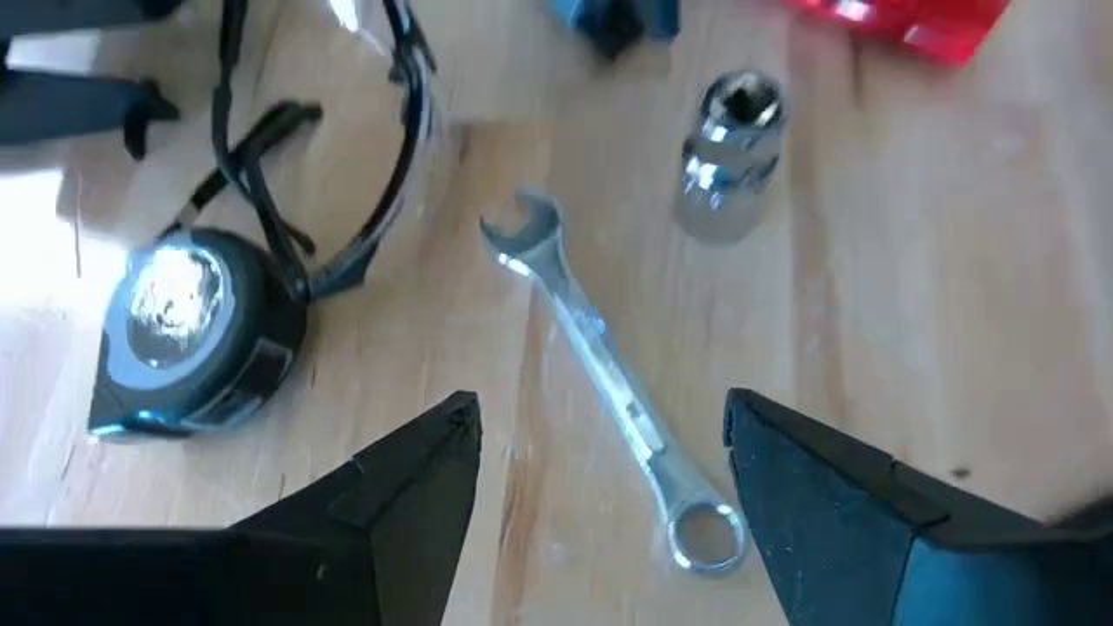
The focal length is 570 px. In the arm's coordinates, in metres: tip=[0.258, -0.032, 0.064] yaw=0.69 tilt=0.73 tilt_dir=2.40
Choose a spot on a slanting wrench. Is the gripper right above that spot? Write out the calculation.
Slanting wrench: at (604, 381)
Spot straight below the gripper: (622, 461)
Error right in the picture ≈ -0.005 m
Error up in the picture ≈ 0.025 m
Picture right, in the arm's axes = (cos(yaw), sin(yaw)) = (cos(0.69), sin(0.69)) = (0.771, 0.637)
Picture up, in the arm's axes = (-sin(yaw), cos(yaw)) = (-0.637, 0.771)
Move = error right × picture right + error up × picture up = -0.005 × (0.771, 0.637) + 0.025 × (-0.637, 0.771) = (-0.020, 0.016) m
New position = tip + move = (0.258, -0.032) + (-0.020, 0.016) = (0.238, -0.016) m
Length of the move = √((-0.020)² + 0.016²) = 0.026 m
Lined up (within 0.02 m)? 0.026 ≥ 0.02, so no
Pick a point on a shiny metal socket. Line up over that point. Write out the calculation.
Shiny metal socket: at (729, 153)
Spot straight below the gripper: (622, 461)
Error right in the picture ≈ 0.032 m
Error up in the picture ≈ 0.072 m
Picture right, in the arm's axes = (cos(yaw), sin(yaw)) = (cos(0.69), sin(0.69)) = (0.771, 0.637)
Picture up, in the arm's axes = (-sin(yaw), cos(yaw)) = (-0.637, 0.771)
Move = error right × picture right + error up × picture up = 0.032 × (0.771, 0.637) + 0.072 × (-0.637, 0.771) = (-0.021, 0.076) m
New position = tip + move = (0.258, -0.032) + (-0.021, 0.076) = (0.237, 0.044) m
Length of the move = √((-0.021)² + 0.076²) = 0.079 m
Lined up already (within 0.02 m)? 0.079 ≥ 0.02, so no
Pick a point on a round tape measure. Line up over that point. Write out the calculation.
Round tape measure: at (183, 336)
Spot straight below the gripper: (622, 461)
Error right in the picture ≈ -0.130 m
Error up in the picture ≈ 0.034 m
Picture right, in the arm's axes = (cos(yaw), sin(yaw)) = (cos(0.69), sin(0.69)) = (0.771, 0.637)
Picture up, in the arm's axes = (-sin(yaw), cos(yaw)) = (-0.637, 0.771)
Move = error right × picture right + error up × picture up = -0.130 × (0.771, 0.637) + 0.034 × (-0.637, 0.771) = (-0.122, -0.057) m
New position = tip + move = (0.258, -0.032) + (-0.122, -0.057) = (0.136, -0.089) m
Length of the move = √((-0.122)² + (-0.057)²) = 0.135 m
Lined up already (within 0.02 m)? 0.135 ≥ 0.02, so no
